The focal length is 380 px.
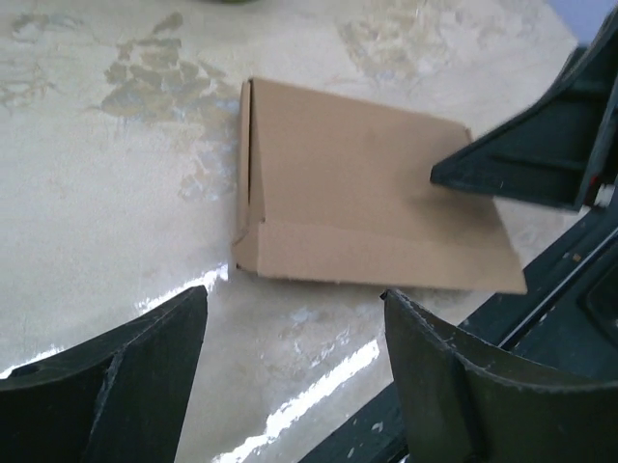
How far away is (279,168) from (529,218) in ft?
0.896

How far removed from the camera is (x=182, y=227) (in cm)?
25.0

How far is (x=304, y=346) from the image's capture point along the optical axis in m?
0.250

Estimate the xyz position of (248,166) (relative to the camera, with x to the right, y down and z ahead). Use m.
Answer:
(-0.044, -0.045, 0.247)

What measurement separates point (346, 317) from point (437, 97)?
25.5 cm

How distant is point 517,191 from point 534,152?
23 millimetres

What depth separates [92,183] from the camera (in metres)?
0.241

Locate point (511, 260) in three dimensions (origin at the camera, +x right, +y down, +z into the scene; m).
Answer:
(0.141, 0.019, 0.269)

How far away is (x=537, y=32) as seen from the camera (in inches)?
19.88

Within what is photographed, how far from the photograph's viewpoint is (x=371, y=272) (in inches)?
8.58

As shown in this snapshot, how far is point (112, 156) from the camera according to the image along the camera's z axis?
0.824 ft

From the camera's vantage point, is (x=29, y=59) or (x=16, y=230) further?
(x=29, y=59)

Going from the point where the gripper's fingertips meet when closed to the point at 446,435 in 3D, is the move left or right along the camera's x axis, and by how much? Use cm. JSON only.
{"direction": "right", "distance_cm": 3.7}

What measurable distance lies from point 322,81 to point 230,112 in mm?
96

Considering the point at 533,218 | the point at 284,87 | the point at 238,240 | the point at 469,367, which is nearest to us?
the point at 469,367

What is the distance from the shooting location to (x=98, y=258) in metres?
0.226

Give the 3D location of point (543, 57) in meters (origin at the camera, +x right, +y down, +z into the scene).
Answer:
(0.298, -0.232, 0.486)

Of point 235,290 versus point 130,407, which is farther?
point 235,290

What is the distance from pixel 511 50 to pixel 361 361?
1.428 ft

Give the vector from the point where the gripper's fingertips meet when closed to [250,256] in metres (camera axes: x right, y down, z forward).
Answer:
(-0.026, -0.013, 0.051)

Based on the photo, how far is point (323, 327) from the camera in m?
0.259

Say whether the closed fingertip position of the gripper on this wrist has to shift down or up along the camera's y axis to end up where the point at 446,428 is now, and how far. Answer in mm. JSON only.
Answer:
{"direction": "down", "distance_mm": 18}

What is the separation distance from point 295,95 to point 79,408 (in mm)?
247

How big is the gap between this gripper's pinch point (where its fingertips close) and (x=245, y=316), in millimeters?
107

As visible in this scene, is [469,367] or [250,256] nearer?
[469,367]

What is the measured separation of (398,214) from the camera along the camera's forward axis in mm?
248

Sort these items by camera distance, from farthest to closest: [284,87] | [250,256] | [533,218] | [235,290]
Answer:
[533,218] > [284,87] > [235,290] > [250,256]
